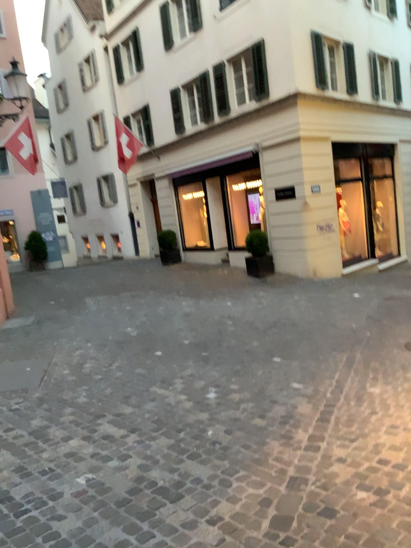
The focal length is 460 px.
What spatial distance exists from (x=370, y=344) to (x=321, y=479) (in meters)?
2.40

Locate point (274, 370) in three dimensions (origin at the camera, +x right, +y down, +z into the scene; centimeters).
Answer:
(68, 100, 445)

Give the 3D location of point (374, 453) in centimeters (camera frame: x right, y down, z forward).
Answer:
(106, 116, 285)

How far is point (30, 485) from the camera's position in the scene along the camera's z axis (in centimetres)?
273

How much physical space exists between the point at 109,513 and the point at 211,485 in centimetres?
59

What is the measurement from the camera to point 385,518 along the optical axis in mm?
2205

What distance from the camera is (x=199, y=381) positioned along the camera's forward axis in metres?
4.38

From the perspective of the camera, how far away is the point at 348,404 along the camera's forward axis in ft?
11.8

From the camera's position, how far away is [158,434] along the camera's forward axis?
3342 millimetres

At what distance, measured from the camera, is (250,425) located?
3.40m

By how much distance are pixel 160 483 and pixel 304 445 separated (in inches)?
39.2

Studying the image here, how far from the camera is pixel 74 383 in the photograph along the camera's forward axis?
4.59 meters

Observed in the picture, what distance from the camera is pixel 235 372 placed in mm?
4496

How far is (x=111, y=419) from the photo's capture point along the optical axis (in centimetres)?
368

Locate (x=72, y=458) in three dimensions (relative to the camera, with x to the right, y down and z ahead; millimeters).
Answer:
(-884, 1276, 3066)
